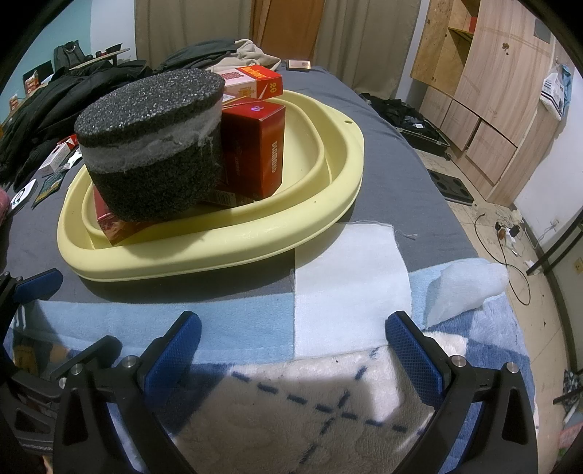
Operator: Figure out whether the point at (297, 74) or the white cloth located at (346, 277) is nearer the camera.
Robot: The white cloth located at (346, 277).
Operator: What's the 3D distance the point at (246, 291) to the white cloth located at (346, 277)? No need to be exact.
Robot: 0.05 meters.
Operator: What's the distance between the point at (325, 295) and the point at (213, 324)? No need to be exact.
Robot: 0.05 meters.
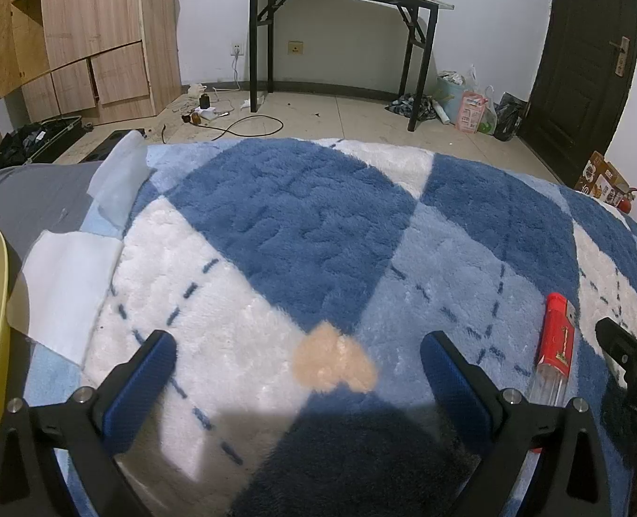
Operator: Figure out whether the point at (160, 46) or the blue-and-white plush blanket located at (291, 224) is nearer the camera.
Robot: The blue-and-white plush blanket located at (291, 224).
Operator: What's the 3D distance the point at (160, 46) to the blue-and-white plush blanket located at (291, 224)? No need to be exact.
Robot: 1.66 meters.
Operator: What's the distance between the point at (256, 227) and the point at (221, 183)? No need to be exact.
Robot: 0.04 meters.
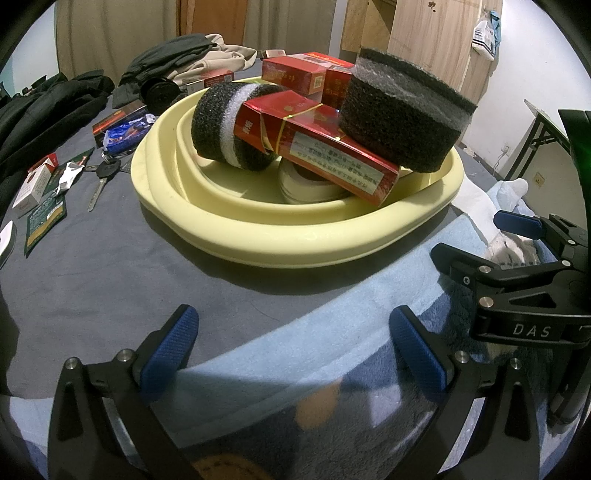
Operator: Figure out whether the point at (334, 242) or the point at (301, 102) is nearer the camera.
Robot: The point at (334, 242).
Operator: What's the 3D distance the grey bed sheet located at (111, 281) to the point at (265, 146)? No need to be exact.
Robot: 0.13 meters.
Operator: What's the distance between the point at (301, 102) and the point at (347, 108)? No need to be exact.
Robot: 0.03 meters.
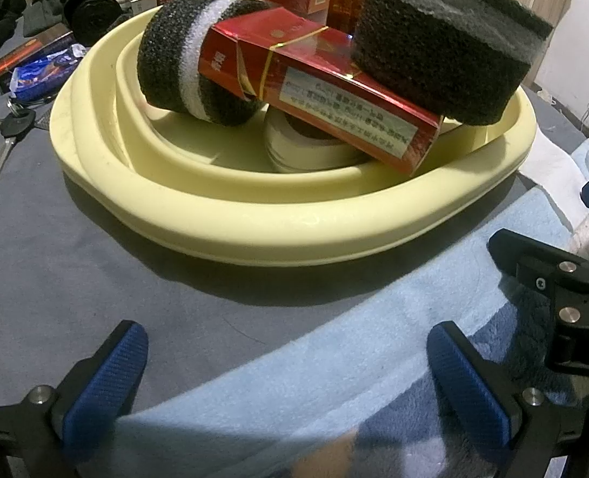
Operator: Figure out whether the key located at (3, 145) or the point at (480, 111) is nearer the camera.
Robot: The point at (480, 111).
Operator: What's the 3D distance the key located at (3, 145) to the point at (110, 360)? No need to be exact.
Robot: 0.18 meters.
Operator: What's the distance between the point at (392, 239) and the light blue blanket located at (316, 387)? No need to be exact.
Robot: 0.05 meters.
